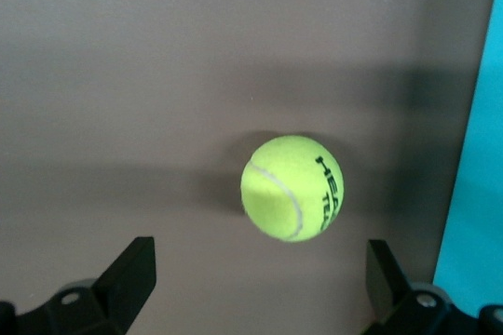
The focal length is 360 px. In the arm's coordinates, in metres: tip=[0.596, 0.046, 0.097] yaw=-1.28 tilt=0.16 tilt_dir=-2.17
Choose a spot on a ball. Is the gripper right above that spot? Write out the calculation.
Ball: pixel (292, 179)
Spot straight below the gripper: (260, 208)
Gap right in the image ≈ 0.018 m
Gap up in the image ≈ 0.018 m
Image right, in the arm's axes = (cos(yaw), sin(yaw)) = (cos(-1.28), sin(-1.28)) = (0.287, -0.958)
Image up, in the arm's axes = (-sin(yaw), cos(yaw)) = (0.958, 0.287)
Move = gap right × image right + gap up × image up = 0.018 × (0.287, -0.958) + 0.018 × (0.958, 0.287) = (0.022, -0.012) m
Goal = tip + move = (0.596, 0.046) + (0.022, -0.012) = (0.618, 0.034) m
Distance to move = √(0.022² + (-0.012)²) = 0.025 m
Lined up (within 0.02 m)? 0.025 ≥ 0.02, so no
